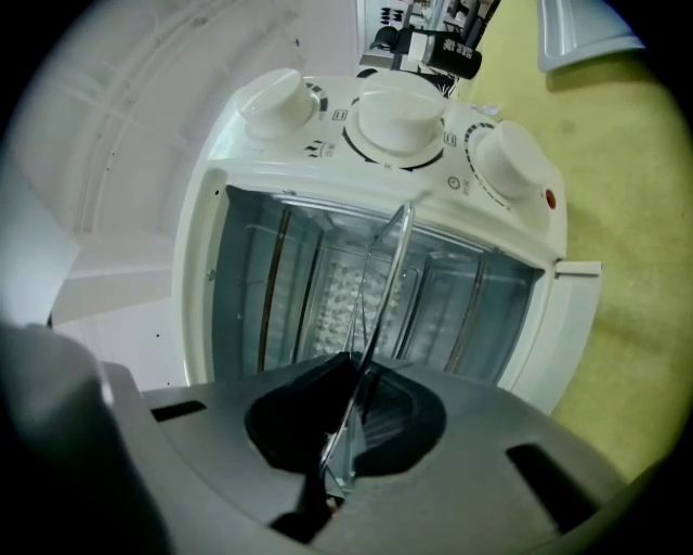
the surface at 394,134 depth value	5.7 centimeters
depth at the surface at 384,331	32.6 centimeters
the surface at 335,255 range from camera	32.3 centimeters
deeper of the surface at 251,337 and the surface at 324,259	the surface at 324,259
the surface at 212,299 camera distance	9.3 centimeters
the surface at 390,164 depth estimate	6.4 centimeters
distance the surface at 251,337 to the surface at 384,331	25.4 centimeters
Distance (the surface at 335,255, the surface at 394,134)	27.1 centimeters
